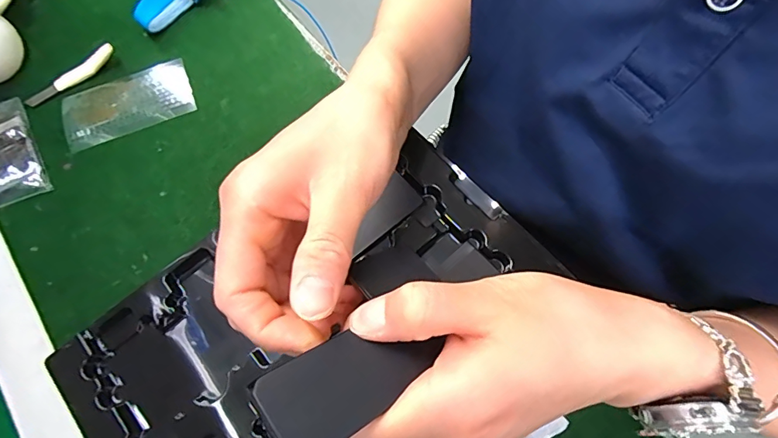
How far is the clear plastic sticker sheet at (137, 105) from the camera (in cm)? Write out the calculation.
Opposite edges: (63, 127), (189, 83)
Real span ≈ 11.6 cm
Span in the image = sqrt((189 - 63)^2 + (127 - 83)^2) = 133 px
Focal length ≈ 440 px
Depth = focal length * real span / span in the image = 440 * 11.6 / 133 = 38.4 cm
